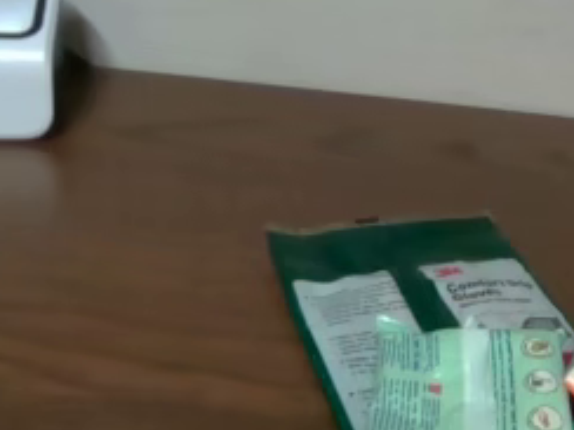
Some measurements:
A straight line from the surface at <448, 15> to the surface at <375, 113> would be 0.094 m long.
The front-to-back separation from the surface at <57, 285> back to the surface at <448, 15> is 0.194 m.
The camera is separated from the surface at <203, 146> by 0.518 m.
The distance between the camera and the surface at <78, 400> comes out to 0.322 m.
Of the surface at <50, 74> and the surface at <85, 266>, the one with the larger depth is the surface at <50, 74>.
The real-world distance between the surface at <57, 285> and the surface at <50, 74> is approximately 0.166 m.
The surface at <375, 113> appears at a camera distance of 0.584 m.
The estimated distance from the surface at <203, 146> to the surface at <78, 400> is 0.234 m.
